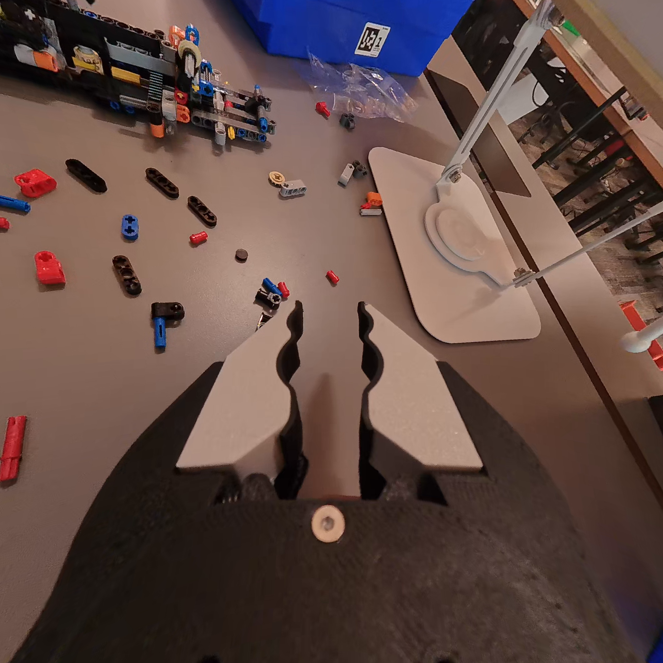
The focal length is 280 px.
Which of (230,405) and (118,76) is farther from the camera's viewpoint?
(118,76)

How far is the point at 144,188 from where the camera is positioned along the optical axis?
17.8 cm

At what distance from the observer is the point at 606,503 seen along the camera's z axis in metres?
0.233

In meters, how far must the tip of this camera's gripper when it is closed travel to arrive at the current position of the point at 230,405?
0.088

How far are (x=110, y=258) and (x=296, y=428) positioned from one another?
5.88 inches

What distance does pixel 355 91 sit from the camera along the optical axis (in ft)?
1.027

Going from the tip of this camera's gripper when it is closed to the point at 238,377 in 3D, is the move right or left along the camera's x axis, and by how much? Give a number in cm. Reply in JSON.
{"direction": "left", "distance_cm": 2.9}

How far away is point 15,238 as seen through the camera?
0.456 feet

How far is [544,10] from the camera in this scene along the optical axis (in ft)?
0.562

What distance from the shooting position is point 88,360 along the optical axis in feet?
0.433

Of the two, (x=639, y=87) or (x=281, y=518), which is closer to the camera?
(x=281, y=518)

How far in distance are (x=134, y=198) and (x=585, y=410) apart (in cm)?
41.5

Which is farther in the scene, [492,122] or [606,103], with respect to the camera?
[606,103]

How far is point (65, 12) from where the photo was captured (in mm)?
163

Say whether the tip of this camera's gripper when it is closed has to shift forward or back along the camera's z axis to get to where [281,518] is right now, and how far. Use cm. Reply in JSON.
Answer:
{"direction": "back", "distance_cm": 10.2}

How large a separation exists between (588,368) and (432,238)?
0.229 meters

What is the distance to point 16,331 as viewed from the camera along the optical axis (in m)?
0.125

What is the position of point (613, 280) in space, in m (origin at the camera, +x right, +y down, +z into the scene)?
(2.467, -0.443, 2.434)

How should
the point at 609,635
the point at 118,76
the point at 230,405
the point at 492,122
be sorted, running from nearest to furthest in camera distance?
the point at 609,635 < the point at 230,405 < the point at 118,76 < the point at 492,122

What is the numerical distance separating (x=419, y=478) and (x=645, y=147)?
171.4 centimetres

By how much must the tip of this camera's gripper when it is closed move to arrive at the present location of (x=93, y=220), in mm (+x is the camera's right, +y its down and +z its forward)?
(-136, -48, 5)

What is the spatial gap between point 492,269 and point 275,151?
238 millimetres

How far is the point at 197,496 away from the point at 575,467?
0.304 m

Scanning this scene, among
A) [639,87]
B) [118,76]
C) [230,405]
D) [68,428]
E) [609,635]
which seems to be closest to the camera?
[609,635]

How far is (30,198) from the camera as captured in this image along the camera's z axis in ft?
0.488

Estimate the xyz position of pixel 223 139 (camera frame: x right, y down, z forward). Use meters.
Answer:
(-0.080, -0.143, 0.207)

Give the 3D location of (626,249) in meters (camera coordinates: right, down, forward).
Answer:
(3.080, -0.859, 2.900)
